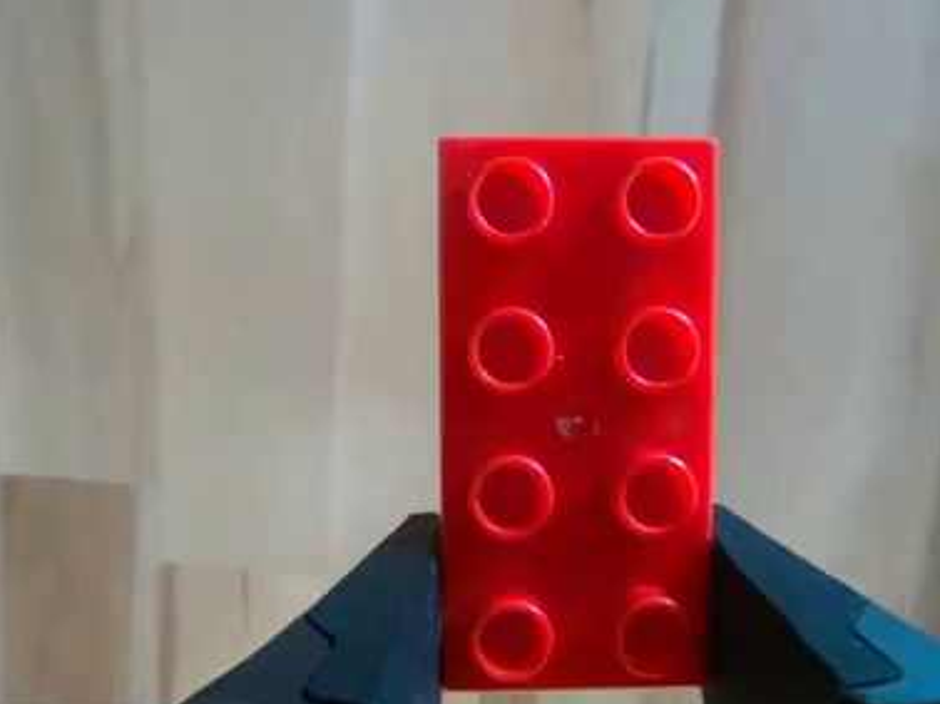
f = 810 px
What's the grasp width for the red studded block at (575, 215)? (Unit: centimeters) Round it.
Just about 3 centimeters.
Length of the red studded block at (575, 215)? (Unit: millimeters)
I'd say 60 millimeters.
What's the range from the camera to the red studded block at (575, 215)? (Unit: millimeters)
Somewhere near 88 millimeters.
